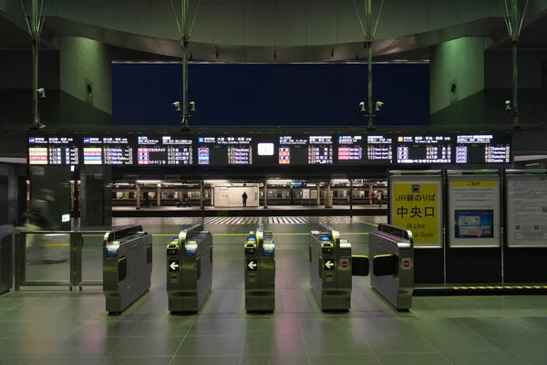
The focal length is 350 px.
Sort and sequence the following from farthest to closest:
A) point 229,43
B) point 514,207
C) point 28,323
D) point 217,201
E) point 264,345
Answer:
point 217,201, point 229,43, point 514,207, point 28,323, point 264,345

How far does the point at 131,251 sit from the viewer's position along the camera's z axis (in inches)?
239

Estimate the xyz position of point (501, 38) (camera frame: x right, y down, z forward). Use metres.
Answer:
(6.93, -4.36, 10.61)

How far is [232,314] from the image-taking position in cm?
537

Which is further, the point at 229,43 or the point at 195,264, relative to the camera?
the point at 229,43

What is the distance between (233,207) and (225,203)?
2.58 feet

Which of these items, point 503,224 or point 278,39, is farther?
point 278,39

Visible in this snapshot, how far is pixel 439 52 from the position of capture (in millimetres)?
12773

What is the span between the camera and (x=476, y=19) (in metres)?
10.2

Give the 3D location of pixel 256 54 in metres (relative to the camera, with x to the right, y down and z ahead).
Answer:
(-0.55, -4.21, 11.48)

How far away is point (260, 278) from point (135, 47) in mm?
9671

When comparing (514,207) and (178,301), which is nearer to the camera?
(178,301)

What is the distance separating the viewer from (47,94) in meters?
11.2

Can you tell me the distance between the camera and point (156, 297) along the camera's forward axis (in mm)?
6371

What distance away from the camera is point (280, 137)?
7598mm

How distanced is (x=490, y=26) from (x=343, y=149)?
706cm

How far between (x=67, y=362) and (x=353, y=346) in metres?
3.23

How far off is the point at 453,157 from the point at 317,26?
238 inches

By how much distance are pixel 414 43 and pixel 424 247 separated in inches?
293

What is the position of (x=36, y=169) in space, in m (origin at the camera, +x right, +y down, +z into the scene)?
(-8.57, -0.48, 12.61)

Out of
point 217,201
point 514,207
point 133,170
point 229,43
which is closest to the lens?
point 514,207

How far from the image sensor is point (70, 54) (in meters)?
11.6

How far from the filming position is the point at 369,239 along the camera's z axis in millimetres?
7227
